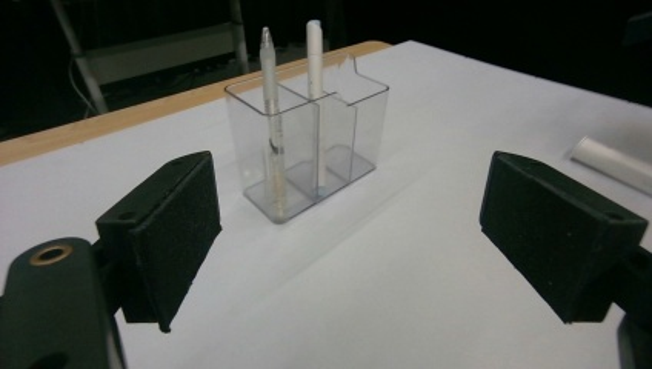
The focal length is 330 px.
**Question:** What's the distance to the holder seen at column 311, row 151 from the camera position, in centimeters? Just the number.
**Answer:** 25.9

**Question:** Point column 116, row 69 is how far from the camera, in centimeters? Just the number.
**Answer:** 154.9

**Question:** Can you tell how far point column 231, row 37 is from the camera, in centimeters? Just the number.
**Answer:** 183.5

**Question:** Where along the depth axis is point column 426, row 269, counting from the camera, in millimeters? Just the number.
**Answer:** 248

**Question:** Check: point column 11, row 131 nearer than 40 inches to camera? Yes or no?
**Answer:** no

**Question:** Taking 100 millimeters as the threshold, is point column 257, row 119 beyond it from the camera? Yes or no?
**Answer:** yes

